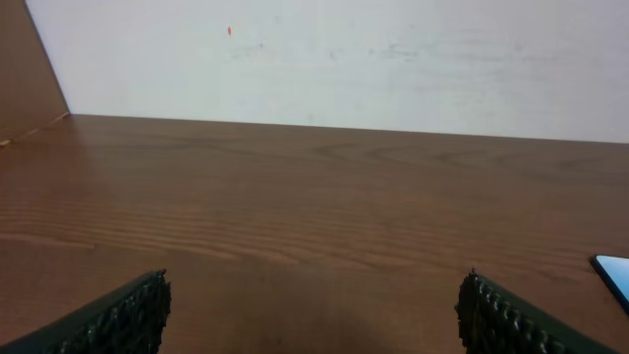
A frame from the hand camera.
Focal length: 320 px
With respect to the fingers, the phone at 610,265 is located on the right.
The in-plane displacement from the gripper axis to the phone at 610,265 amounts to 29.6 centimeters right and 14.7 centimeters down.
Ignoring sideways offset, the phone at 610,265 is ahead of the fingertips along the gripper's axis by 17.6 centimeters.
